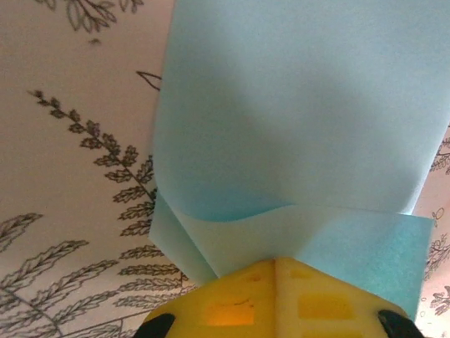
**Question:** Give the two-axis move, ignoring depth, that centers the gripper on the light-blue paper near (316, 72).
A. 0.9 centimeters to the right, 5.6 centimeters up
B. 0.9 centimeters to the right, 5.6 centimeters down
**Answer:** A

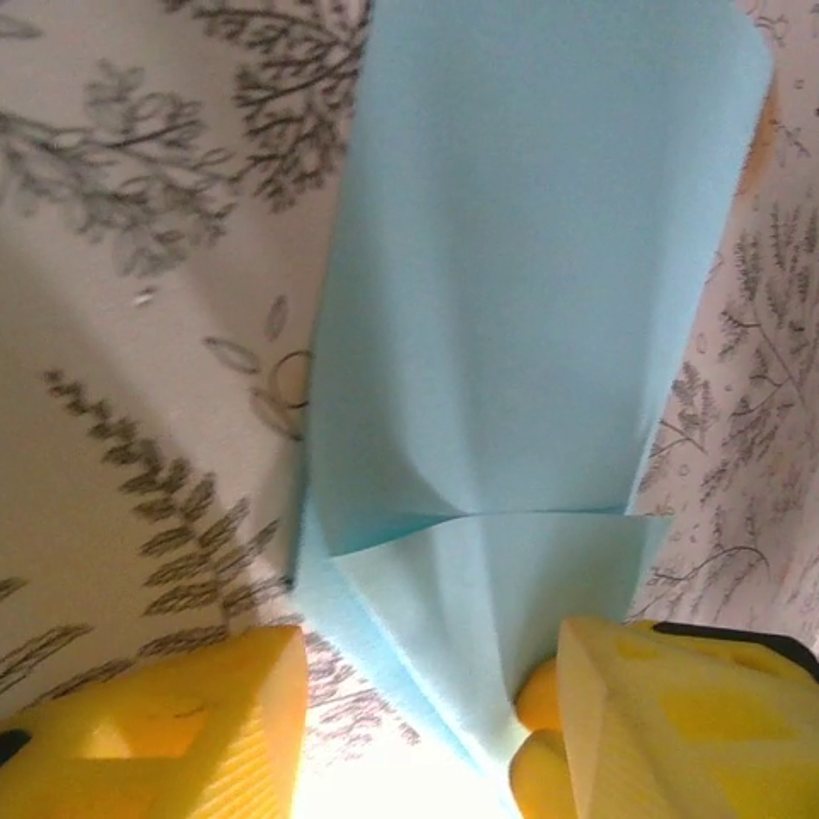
**Question:** Give the two-axis move, ignoring depth, that centers the gripper on the light-blue paper near (548, 145).
A. 1.8 centimeters to the right, 6.4 centimeters up
B. 1.8 centimeters to the right, 6.4 centimeters down
**Answer:** A

